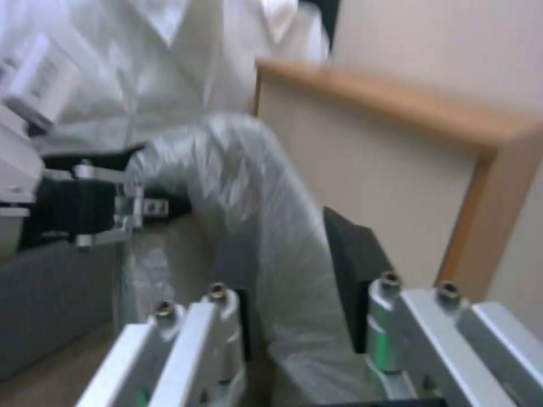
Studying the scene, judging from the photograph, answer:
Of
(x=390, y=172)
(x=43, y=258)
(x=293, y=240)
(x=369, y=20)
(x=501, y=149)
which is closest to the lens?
(x=293, y=240)

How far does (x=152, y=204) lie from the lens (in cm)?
20.6

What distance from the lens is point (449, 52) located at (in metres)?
0.549

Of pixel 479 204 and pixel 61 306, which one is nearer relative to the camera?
pixel 479 204

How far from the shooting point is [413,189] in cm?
31.9

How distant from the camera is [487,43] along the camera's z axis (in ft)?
1.646

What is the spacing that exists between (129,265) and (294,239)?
0.388ft

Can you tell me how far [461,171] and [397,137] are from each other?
2.84 inches

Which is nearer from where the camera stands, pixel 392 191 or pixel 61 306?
pixel 392 191

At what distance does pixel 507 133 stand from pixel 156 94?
0.451 meters

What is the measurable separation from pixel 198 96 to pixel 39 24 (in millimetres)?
203

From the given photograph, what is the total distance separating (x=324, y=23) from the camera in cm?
73.1

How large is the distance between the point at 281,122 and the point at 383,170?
0.653 feet

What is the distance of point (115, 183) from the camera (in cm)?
20.0

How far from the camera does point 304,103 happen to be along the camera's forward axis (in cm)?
42.8

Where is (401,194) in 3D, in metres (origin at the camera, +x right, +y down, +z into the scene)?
(0.157, -0.011, 0.332)

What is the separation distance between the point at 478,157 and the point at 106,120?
0.474 m

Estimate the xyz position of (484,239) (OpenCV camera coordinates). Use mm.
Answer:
(285, 34, 366)

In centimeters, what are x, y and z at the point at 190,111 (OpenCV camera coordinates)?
(-13.4, -11.8, 45.8)

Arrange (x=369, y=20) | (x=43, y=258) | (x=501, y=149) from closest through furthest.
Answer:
(x=501, y=149)
(x=43, y=258)
(x=369, y=20)

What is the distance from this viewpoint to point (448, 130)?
26.7 cm

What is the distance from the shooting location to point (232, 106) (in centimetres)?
55.4

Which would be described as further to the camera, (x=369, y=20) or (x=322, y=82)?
(x=369, y=20)
